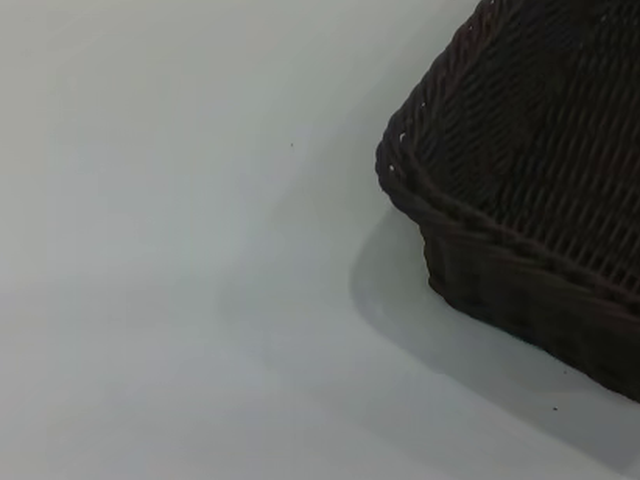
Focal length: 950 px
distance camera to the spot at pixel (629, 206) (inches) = 19.3
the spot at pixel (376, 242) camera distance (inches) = 19.2
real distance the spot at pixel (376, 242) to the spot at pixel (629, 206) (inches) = 5.2
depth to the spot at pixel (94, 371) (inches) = 18.0
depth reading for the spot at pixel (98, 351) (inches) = 18.2
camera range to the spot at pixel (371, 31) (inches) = 21.8
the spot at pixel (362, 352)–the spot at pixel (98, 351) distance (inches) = 5.0
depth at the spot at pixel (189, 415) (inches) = 17.5
